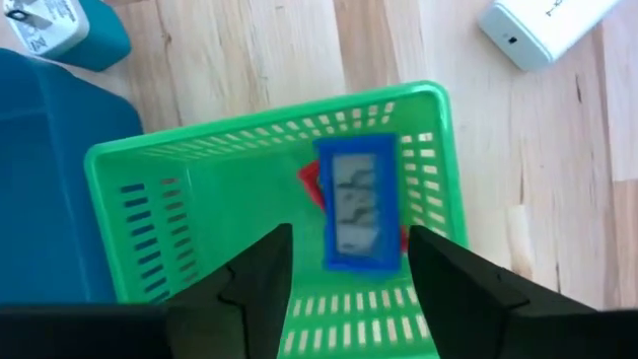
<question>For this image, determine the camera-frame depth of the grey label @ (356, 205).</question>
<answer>16cm</answer>
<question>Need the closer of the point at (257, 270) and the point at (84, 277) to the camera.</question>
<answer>the point at (257, 270)</answer>
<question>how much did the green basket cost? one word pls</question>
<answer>Unknown</answer>
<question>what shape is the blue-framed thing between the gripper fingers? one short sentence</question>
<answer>It's rectangular.</answer>
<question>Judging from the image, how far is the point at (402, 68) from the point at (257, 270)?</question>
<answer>15cm</answer>
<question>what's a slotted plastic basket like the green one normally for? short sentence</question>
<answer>It's normally used for holding and organizing small items.</answer>
